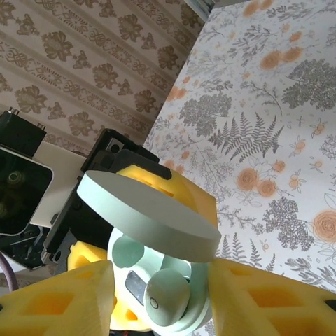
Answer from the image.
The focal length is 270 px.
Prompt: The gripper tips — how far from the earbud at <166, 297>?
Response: 0.8 cm

